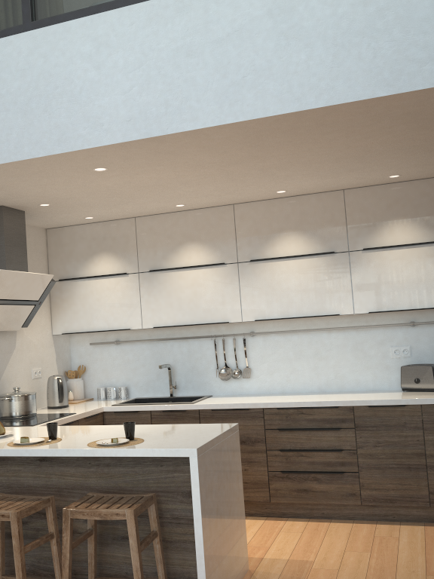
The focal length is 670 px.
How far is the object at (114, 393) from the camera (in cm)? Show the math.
Edges: (96, 393), (128, 393)
Real size ≈ 27.6 cm
Size in pixels = 128 - 96 = 32 px
Depth = focal length * real size / size in pixels = 670 * 27.6 / 32 = 577.9 cm
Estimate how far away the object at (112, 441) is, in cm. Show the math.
Edges: (95, 442), (133, 441)
Real size ≈ 20.1 cm
Size in pixels = sqrt((133 - 95)^2 + (442 - 441)^2) = 38 px
Depth = focal length * real size / size in pixels = 670 * 20.1 / 38 = 354.4 cm
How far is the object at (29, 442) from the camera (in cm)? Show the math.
Edges: (12, 442), (44, 441)
Real size ≈ 18.4 cm
Size in pixels = sqrt((44 - 12)^2 + (442 - 441)^2) = 32 px
Depth = focal length * real size / size in pixels = 670 * 18.4 / 32 = 385.2 cm
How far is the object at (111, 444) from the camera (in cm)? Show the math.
Edges: (88, 445), (143, 440)
Real size ≈ 29.9 cm
Size in pixels = sqrt((143 - 88)^2 + (445 - 440)^2) = 55 px
Depth = focal length * real size / size in pixels = 670 * 29.9 / 55 = 364.2 cm
